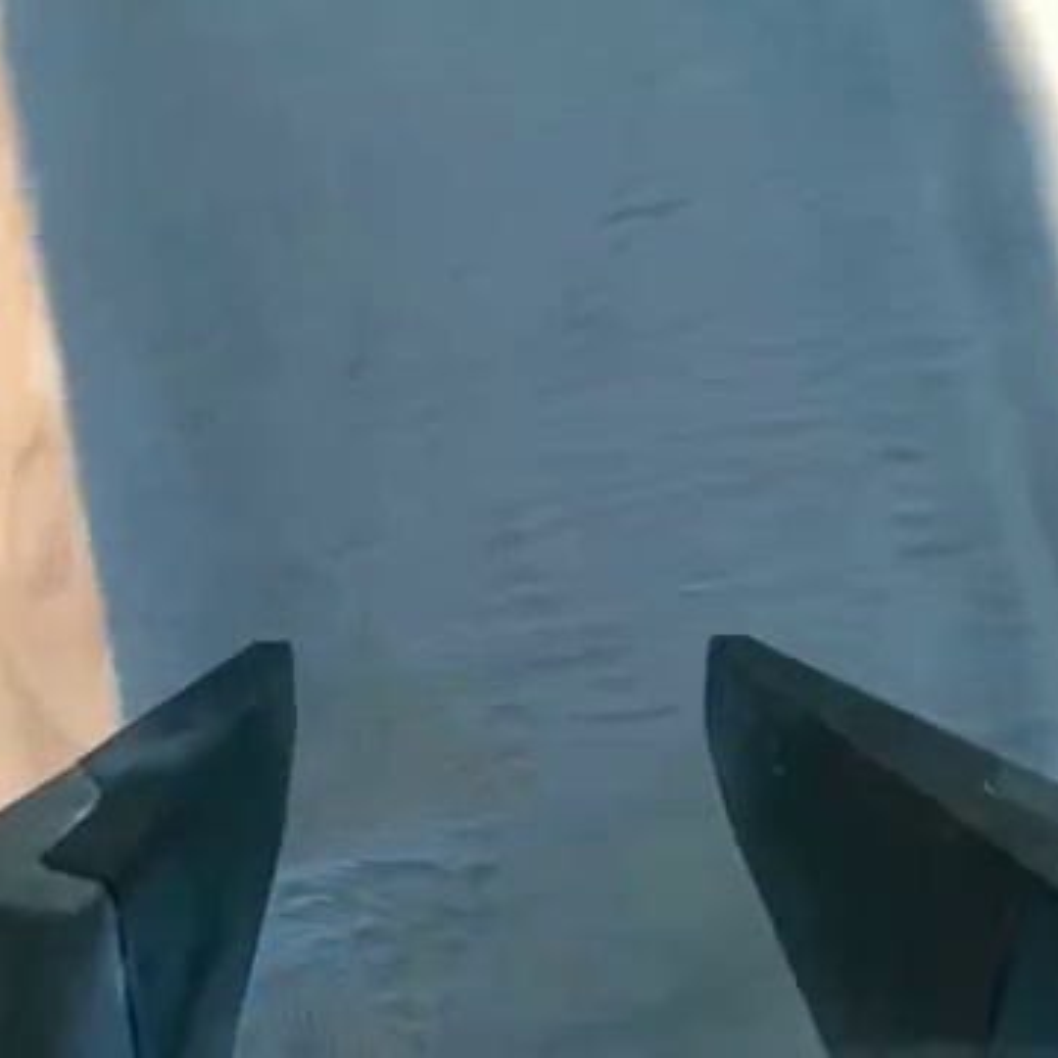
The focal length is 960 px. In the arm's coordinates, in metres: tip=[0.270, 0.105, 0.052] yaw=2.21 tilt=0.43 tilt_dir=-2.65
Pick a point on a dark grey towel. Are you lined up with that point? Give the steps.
Dark grey towel: at (568, 336)
Going straight down, the gripper lands at: (454, 658)
Offset right in the image ≈ 0.021 m
Offset up in the image ≈ 0.059 m
Image right, in the arm's axes = (cos(yaw), sin(yaw)) = (cos(2.21), sin(2.21)) = (-0.597, 0.803)
Image up, in the arm's axes = (-sin(yaw), cos(yaw)) = (-0.803, -0.597)
Move = offset right × image right + offset up × image up = 0.021 × (-0.597, 0.803) + 0.059 × (-0.803, -0.597) = (-0.060, -0.018) m
New position = tip + move = (0.270, 0.105) + (-0.060, -0.018) = (0.210, 0.087) m
Length of the move = √((-0.060)² + (-0.018)²) = 0.063 m
Lined up (within 0.02 m)? 0.063 ≥ 0.02, so no
